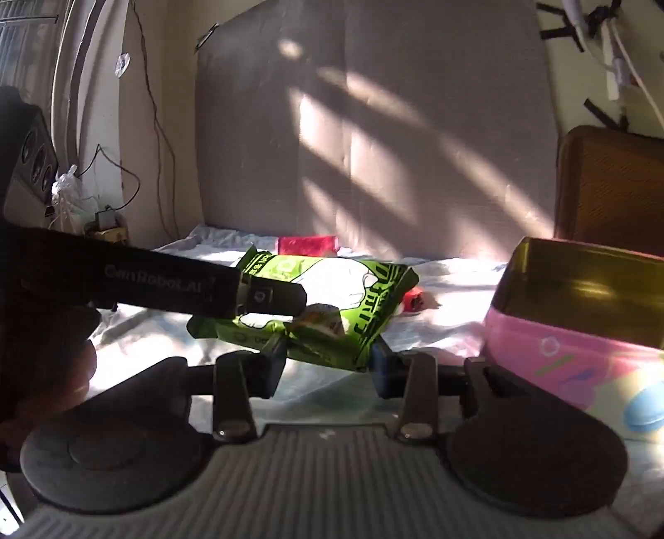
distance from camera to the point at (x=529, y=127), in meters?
about 0.335 m
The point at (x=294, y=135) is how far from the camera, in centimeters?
about 51.3 cm
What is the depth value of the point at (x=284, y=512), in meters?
about 0.035 m
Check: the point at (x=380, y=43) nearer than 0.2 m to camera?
no
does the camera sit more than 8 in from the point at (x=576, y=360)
no
